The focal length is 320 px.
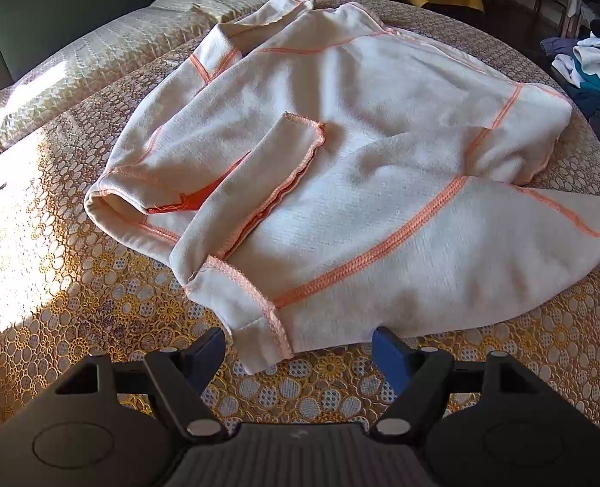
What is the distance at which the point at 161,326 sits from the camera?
18.3cm

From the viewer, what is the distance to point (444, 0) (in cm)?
113.5

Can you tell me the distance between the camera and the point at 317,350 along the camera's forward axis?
0.570 ft

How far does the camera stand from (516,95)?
0.307 metres

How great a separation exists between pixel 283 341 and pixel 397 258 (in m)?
0.077

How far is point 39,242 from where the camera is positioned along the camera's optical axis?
223 mm

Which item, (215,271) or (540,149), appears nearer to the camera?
(215,271)

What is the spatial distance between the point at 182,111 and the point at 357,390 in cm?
26.6

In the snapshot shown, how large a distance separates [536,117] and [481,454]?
1.199 feet

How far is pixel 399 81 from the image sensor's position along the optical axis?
300mm

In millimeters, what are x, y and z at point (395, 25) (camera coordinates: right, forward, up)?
(165, 447, 381)

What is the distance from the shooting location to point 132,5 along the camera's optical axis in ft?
2.889

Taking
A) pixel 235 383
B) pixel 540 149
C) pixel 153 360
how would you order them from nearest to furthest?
1. pixel 153 360
2. pixel 235 383
3. pixel 540 149

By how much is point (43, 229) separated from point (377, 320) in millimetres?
294

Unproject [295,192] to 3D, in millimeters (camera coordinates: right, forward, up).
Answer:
(-3, 216, 35)

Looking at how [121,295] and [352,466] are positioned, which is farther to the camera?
[121,295]

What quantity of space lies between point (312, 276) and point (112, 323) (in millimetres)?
137

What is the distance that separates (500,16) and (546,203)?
3.435 m

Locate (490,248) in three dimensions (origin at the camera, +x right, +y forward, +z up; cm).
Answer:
(11.2, 16.6, -0.2)

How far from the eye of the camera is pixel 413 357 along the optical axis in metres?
0.095

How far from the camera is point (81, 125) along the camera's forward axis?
0.316m

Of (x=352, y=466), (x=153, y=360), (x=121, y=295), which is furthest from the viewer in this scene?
(x=121, y=295)
